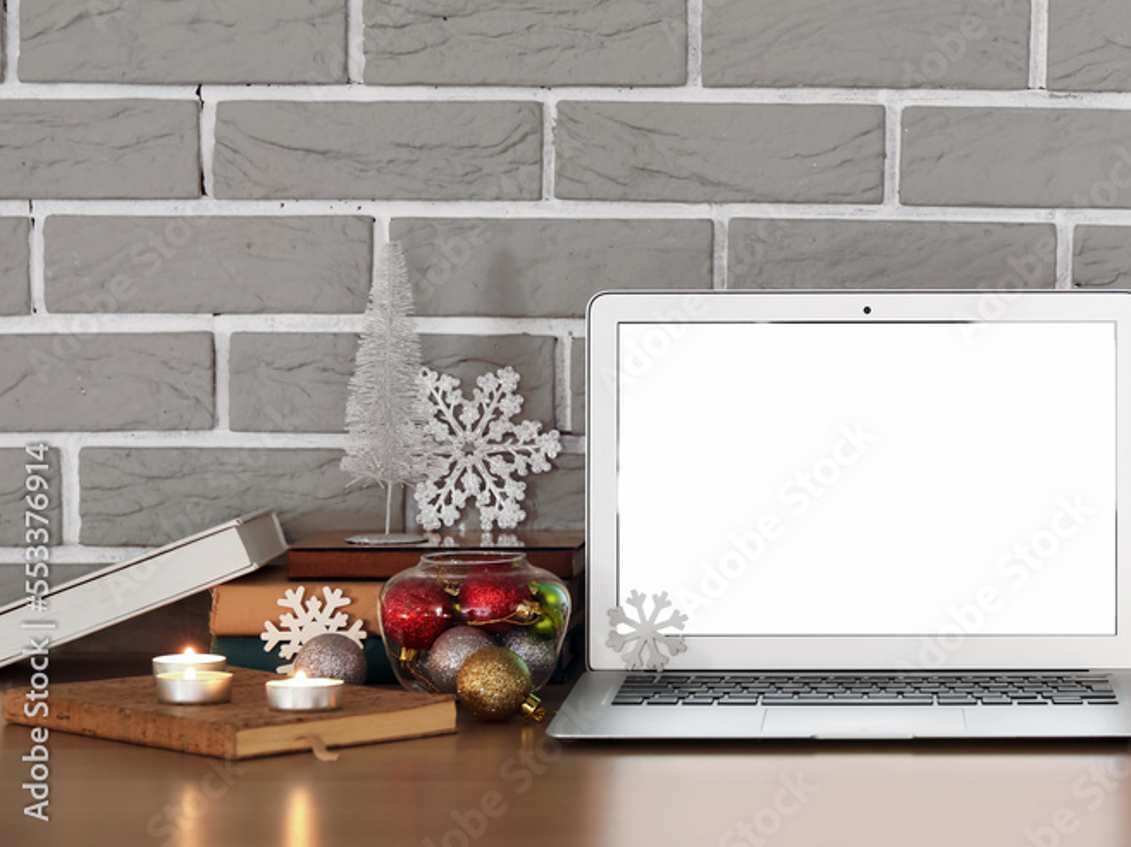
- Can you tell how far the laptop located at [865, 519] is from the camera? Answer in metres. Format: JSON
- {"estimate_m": 1.342}
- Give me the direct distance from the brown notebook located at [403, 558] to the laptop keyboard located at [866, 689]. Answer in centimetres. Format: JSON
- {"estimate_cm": 29.2}
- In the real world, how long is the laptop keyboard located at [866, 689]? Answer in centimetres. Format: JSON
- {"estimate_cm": 27.9}
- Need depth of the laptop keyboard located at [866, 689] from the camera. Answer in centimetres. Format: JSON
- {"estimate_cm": 129.5}
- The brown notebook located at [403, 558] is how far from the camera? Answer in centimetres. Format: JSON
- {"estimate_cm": 136.8}
